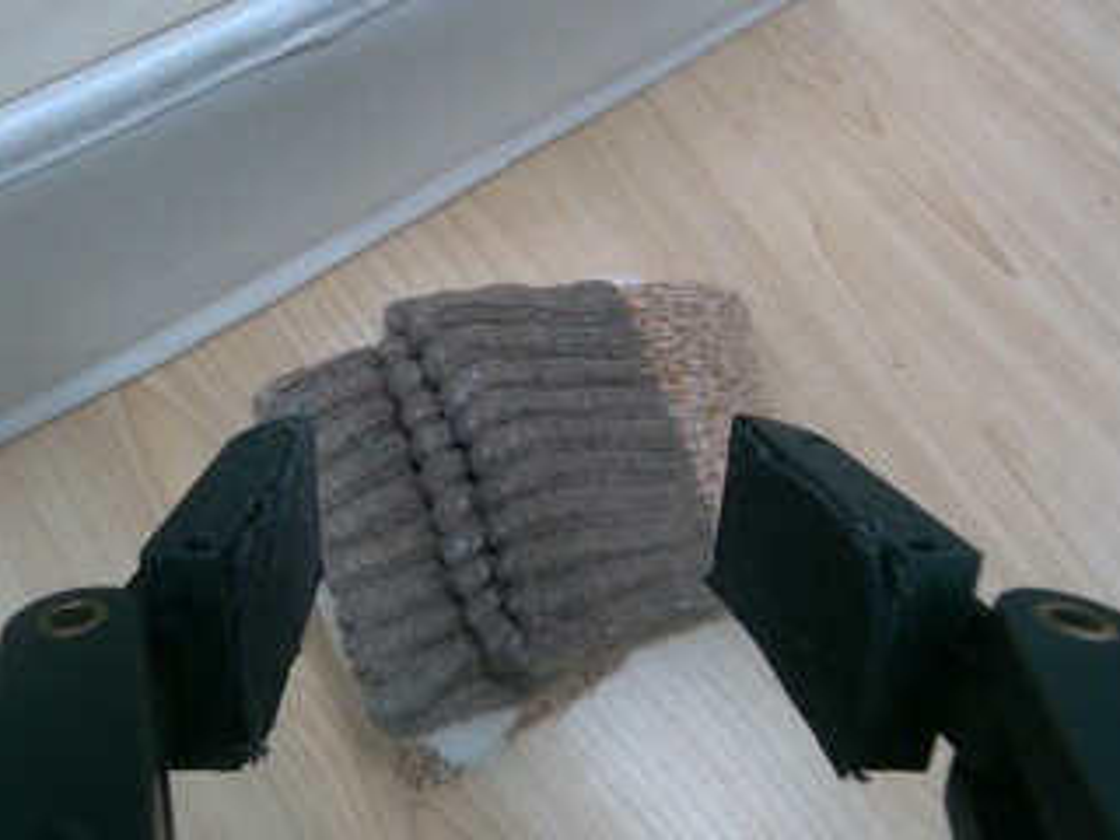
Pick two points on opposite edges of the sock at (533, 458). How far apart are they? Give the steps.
Actual span ≈ 8.5 cm
Edge pixels: (465, 293), (617, 658)
Span in the image = √((617 - 465)² + (658 - 293)²) = 395 px
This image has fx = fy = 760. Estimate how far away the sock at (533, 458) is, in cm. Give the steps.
Depth = focal length × actual span / span in the image = 760 × 8.5 / 395 = 16.4 cm
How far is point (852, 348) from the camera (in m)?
0.263
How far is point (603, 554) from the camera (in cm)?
15.9
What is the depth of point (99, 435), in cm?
23.2
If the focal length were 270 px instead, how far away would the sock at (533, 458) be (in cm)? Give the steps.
Depth = focal length × actual span / span in the image = 270 × 8.5 / 395 = 5.8 cm
